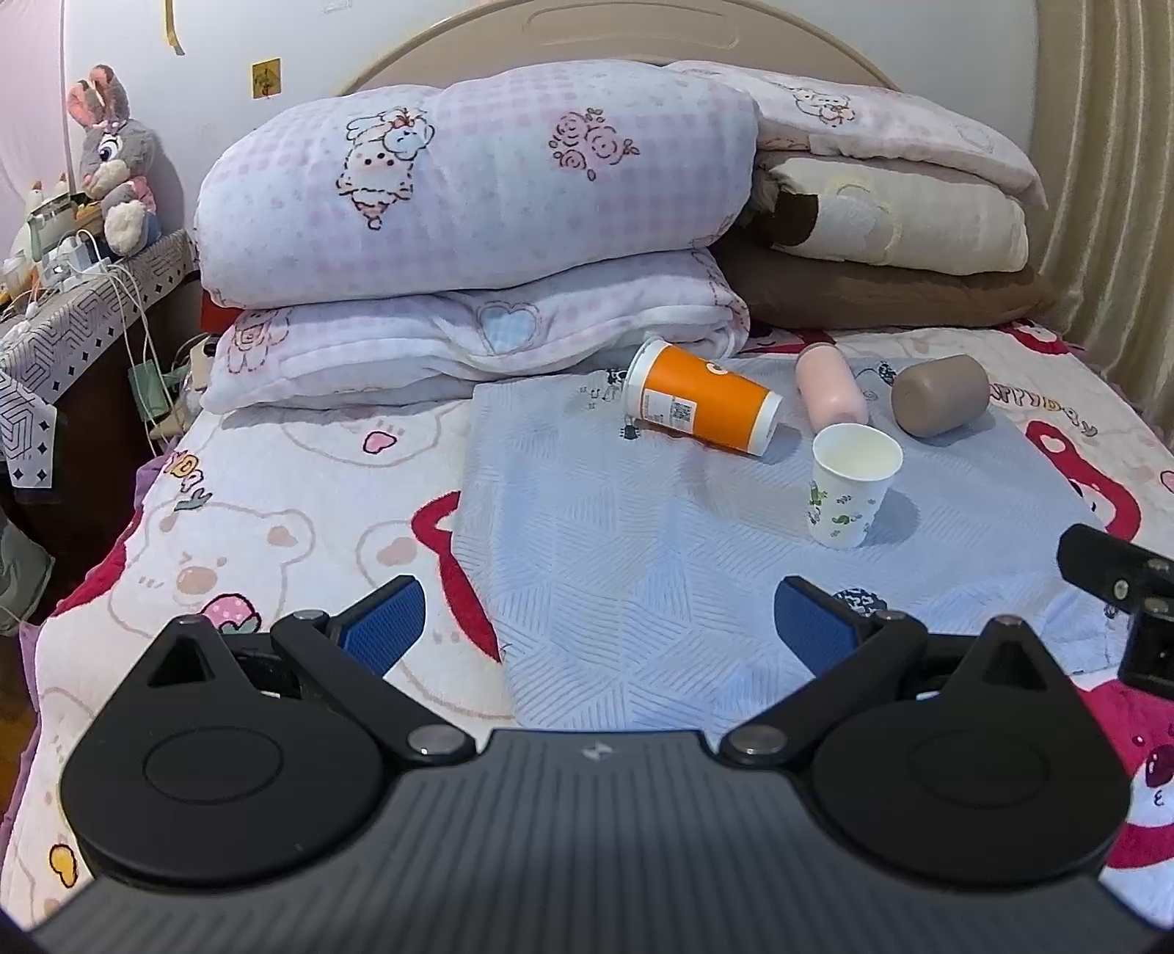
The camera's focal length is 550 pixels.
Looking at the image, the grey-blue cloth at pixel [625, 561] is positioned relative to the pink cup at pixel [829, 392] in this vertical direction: down.
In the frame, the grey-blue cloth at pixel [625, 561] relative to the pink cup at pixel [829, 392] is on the left.
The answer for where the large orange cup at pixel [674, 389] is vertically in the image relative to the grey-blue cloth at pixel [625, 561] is up.
